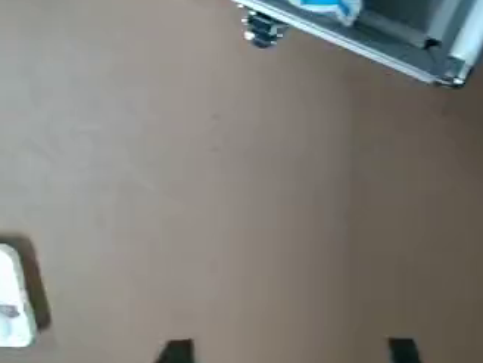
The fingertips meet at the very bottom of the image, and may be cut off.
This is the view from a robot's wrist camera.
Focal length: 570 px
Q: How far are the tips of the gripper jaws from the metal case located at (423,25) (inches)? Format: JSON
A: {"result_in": 13.1}
